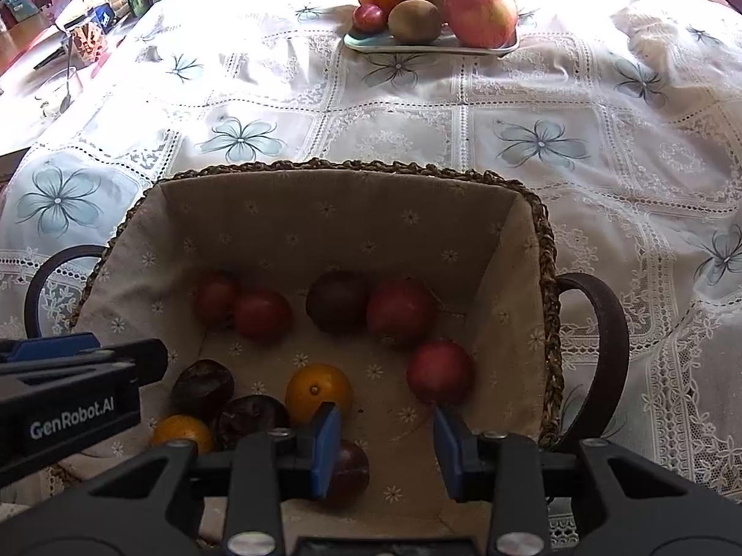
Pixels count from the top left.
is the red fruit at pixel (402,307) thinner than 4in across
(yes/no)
yes

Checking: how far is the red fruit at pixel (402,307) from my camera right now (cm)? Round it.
25

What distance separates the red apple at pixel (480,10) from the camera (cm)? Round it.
36

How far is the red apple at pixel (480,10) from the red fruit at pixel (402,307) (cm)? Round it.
31

